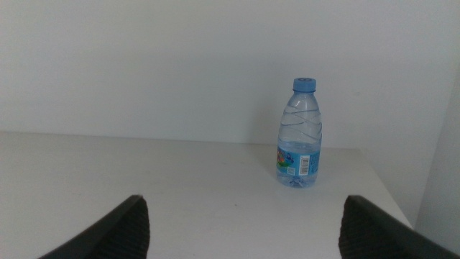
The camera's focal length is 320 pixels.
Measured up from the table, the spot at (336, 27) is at 232 mm.
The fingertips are 192 mm off the table.
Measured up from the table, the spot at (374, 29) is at 231 mm.
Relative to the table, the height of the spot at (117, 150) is 0 mm.
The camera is 263 mm above the table.
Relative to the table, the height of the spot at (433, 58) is 186 mm.
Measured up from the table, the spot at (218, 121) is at 45 mm.
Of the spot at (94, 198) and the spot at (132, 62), the spot at (132, 62) is higher.
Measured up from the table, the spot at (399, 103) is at 101 mm.
